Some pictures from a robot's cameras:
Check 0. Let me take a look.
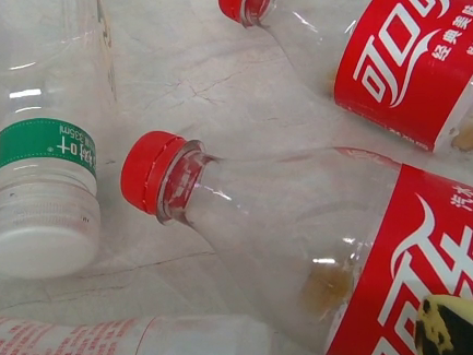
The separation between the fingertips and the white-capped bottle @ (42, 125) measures 10.3 centimetres.
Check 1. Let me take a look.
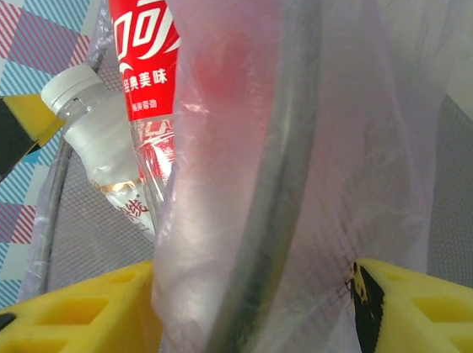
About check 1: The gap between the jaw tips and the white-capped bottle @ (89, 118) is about 17.8 centimetres.
